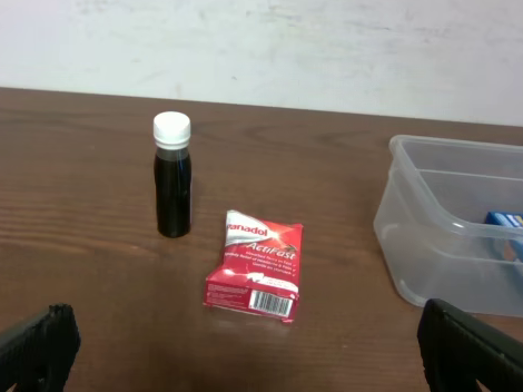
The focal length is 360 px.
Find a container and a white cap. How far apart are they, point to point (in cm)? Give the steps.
Container: pixel (457, 179), depth ≈ 33.5 cm
White cap: pixel (171, 123), depth ≈ 28.4 cm
Gap across the image ≈ 26.1 cm
Depth gap = 33.5 − 28.4 = 5.1 cm
Total distance = √(gap across the image² + depth gap²) = √(26.1² + 5.1²) = 26.6 cm
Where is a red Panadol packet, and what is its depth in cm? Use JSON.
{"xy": [253, 284], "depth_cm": 26.6}
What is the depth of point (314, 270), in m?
0.325
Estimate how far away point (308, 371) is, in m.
0.250
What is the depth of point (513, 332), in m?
0.289
